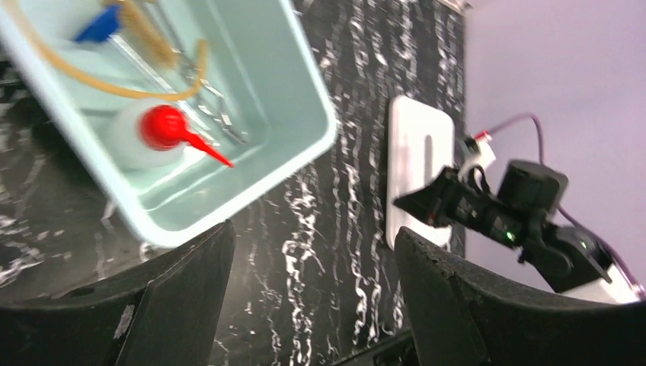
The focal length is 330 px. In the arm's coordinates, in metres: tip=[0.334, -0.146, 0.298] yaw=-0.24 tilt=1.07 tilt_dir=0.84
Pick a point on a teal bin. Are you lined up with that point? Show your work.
Teal bin: pixel (272, 97)
Spot straight below the gripper: (162, 205)
Error right in the image ~ 0.110 m
Error up in the image ~ 0.121 m
Image right, in the arm's axes = (cos(yaw), sin(yaw)) = (cos(-0.24), sin(-0.24)) = (0.971, -0.238)
Image up, in the arm's axes = (-sin(yaw), cos(yaw)) = (0.238, 0.971)
Move = error right * image right + error up * image up = 0.110 * (0.971, -0.238) + 0.121 * (0.238, 0.971) = (0.136, 0.091) m
New position = tip + move = (0.334, -0.146) + (0.136, 0.091) = (0.470, -0.055) m
Length of the move = sqrt(0.136**2 + 0.091**2) = 0.164 m
Lined up (within 0.02 m)? 0.164 >= 0.02, so no
